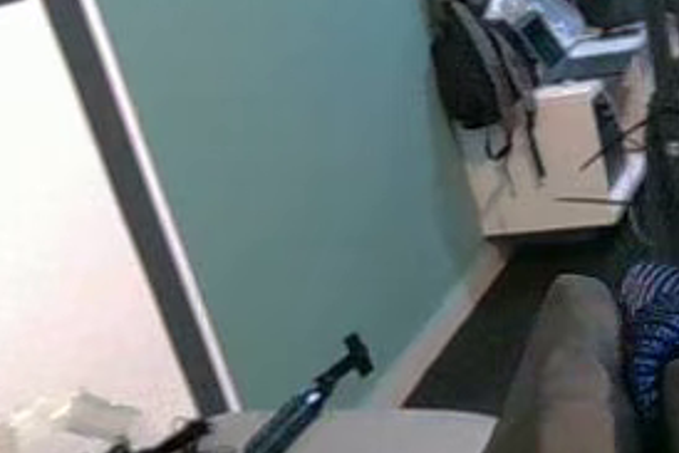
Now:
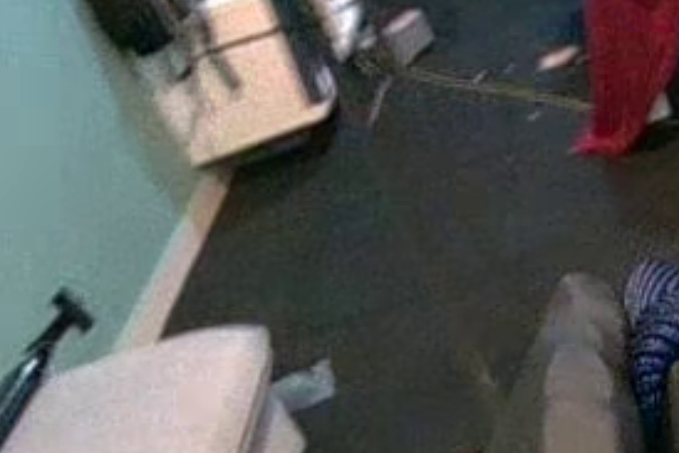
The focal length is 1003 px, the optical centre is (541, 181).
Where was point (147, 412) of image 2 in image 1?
out of view
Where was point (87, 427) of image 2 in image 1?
out of view
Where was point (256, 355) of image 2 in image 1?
out of view
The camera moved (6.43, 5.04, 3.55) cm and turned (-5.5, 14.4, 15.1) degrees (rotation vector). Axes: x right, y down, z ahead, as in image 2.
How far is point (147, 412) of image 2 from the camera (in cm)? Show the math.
Match in image 1: out of view, so can't triangulate
Depth by eye ~ 109.3 cm
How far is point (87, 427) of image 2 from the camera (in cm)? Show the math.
Match in image 1: out of view, so can't triangulate
Depth by eye ~ 110.0 cm
